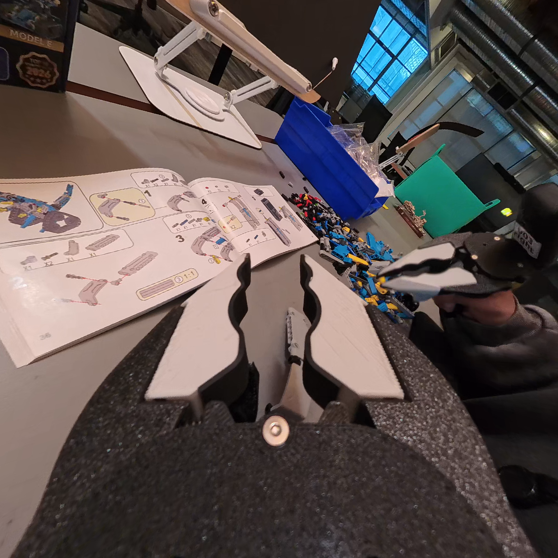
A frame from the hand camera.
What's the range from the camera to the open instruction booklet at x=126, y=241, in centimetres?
Its depth is about 18.2 centimetres.
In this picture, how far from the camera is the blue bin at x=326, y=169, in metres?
The camera is 0.521 metres from the blue bin at x=326, y=169.
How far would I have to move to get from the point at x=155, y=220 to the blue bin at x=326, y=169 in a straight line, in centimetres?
roughly 43.0 centimetres
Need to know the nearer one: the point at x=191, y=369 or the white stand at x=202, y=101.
Should be the point at x=191, y=369.
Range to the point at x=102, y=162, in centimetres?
Roughly 22.2 centimetres from the viewpoint.
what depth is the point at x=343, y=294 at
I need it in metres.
Somewhere near 0.099 metres.
